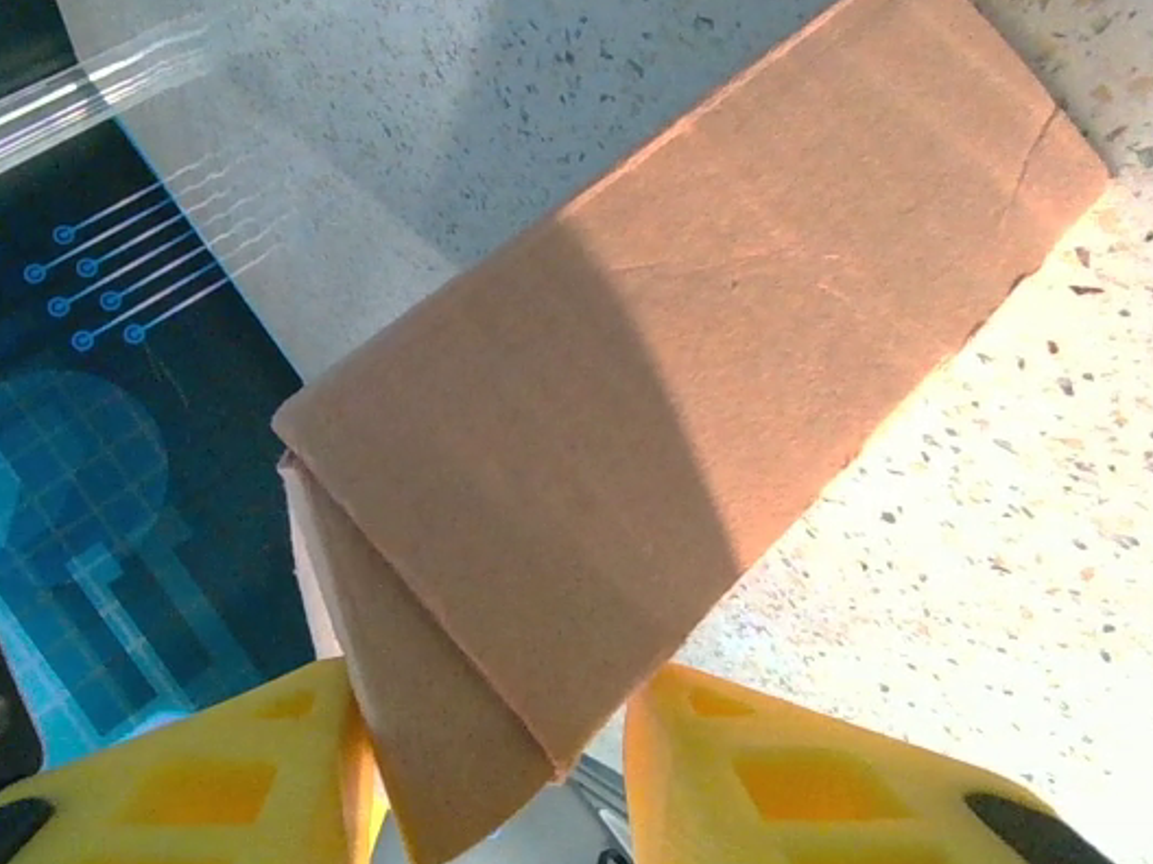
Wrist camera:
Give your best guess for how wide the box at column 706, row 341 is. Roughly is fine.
Maybe 4 cm.
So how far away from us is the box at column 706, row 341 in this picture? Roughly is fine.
The box at column 706, row 341 sits about 9 cm away.
